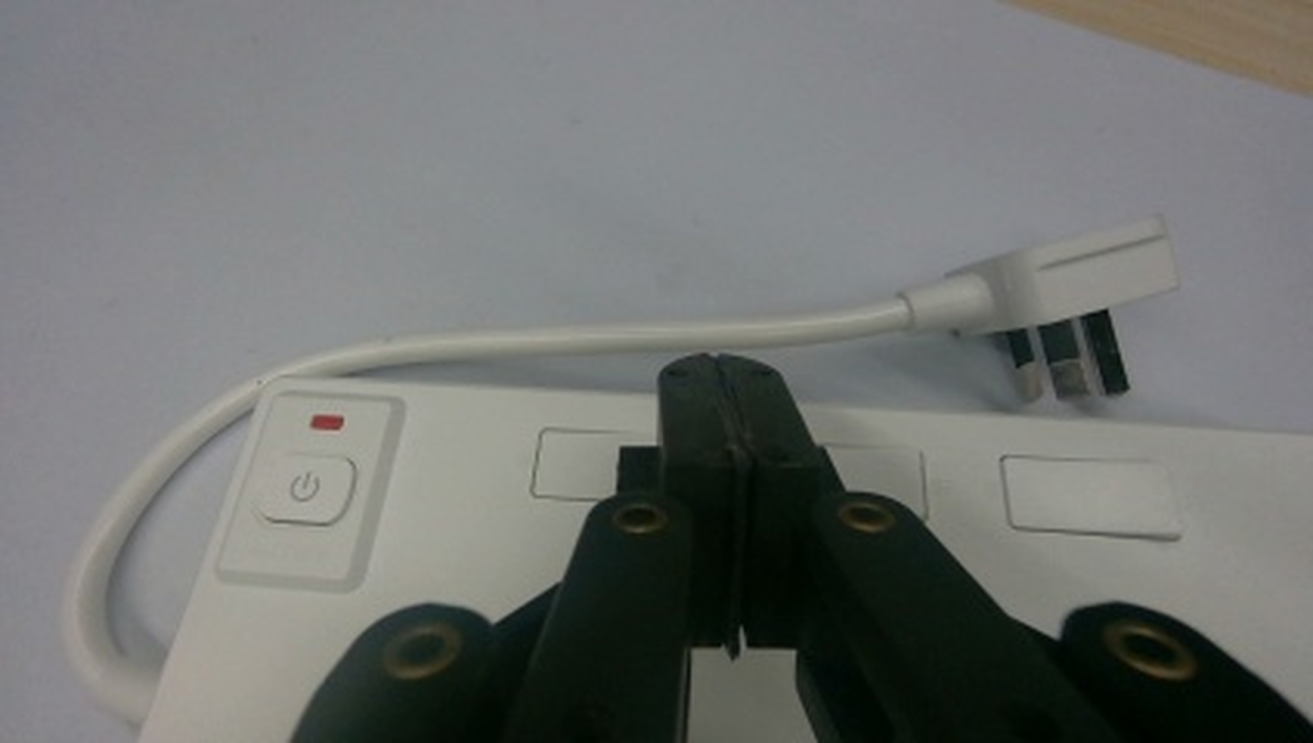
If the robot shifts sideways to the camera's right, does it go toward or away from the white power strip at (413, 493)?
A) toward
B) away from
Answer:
B
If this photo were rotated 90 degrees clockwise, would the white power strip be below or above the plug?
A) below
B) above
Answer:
B
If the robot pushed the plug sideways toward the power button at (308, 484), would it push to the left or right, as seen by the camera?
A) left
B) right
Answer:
A
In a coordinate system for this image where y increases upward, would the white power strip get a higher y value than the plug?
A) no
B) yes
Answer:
A
